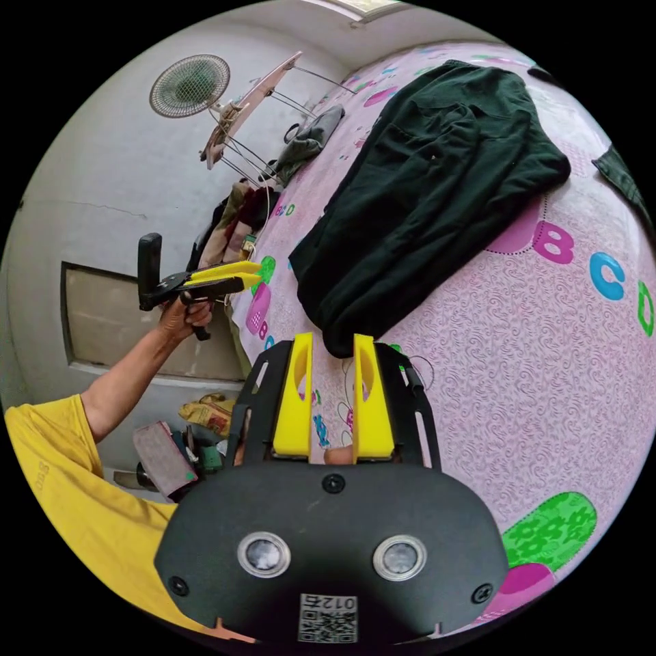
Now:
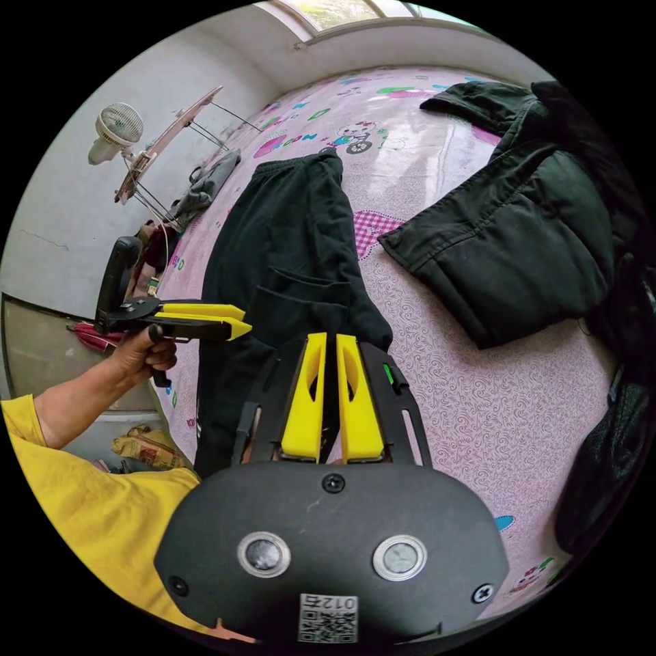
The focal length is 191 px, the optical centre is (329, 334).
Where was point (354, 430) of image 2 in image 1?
moved
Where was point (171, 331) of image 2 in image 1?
moved
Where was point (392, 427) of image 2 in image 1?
on the gripper
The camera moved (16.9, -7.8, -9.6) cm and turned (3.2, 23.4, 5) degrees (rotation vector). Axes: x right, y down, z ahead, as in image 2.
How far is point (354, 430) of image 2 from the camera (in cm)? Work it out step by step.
In image 1: it moved, so can't triangulate
Depth by eye ≈ 6.5 cm
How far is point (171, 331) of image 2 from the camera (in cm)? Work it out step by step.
In image 1: it moved, so can't triangulate
Depth by eye ≈ 15.3 cm
